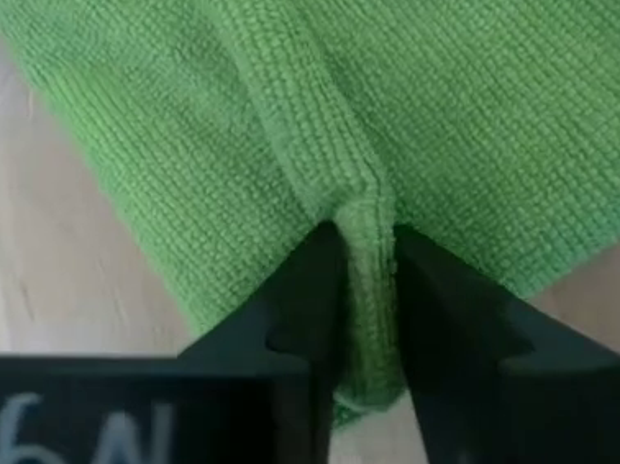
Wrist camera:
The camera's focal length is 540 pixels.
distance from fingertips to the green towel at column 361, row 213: 1.4 centimetres.
